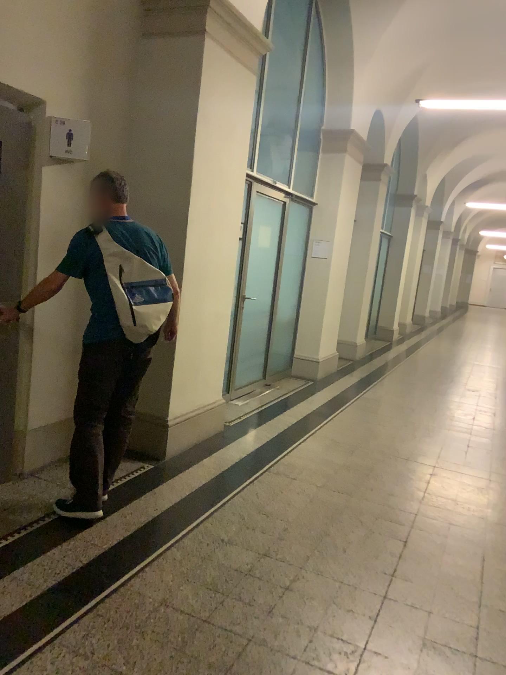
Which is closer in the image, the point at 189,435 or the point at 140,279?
the point at 140,279

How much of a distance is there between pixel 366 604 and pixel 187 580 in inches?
31.3

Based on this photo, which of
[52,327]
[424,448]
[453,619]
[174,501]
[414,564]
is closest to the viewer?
[453,619]

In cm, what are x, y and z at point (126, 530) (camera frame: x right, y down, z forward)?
(-63, 101, 282)

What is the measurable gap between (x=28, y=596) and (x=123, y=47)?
319 cm

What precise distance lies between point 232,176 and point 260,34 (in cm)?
102

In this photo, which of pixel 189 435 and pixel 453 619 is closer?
pixel 453 619

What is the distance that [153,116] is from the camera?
147 inches

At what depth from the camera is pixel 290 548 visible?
2.85 meters

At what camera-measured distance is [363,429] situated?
4.98 meters

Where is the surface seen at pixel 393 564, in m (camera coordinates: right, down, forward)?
(0.71, 1.18, 2.81)

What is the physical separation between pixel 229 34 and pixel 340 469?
3.10 meters

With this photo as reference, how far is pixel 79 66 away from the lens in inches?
129

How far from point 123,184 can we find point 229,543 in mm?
2429

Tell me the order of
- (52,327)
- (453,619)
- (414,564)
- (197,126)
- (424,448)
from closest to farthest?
(453,619) → (414,564) → (52,327) → (197,126) → (424,448)

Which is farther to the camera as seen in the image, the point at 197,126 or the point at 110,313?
the point at 197,126

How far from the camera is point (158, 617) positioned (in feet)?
7.25

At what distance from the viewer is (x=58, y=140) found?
3184mm

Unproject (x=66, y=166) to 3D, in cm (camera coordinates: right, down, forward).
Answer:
(-109, -96, 328)

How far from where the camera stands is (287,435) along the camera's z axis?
4660 millimetres

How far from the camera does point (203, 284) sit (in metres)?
4.10

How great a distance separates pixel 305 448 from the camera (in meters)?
4.39

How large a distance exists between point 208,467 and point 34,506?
3.92ft
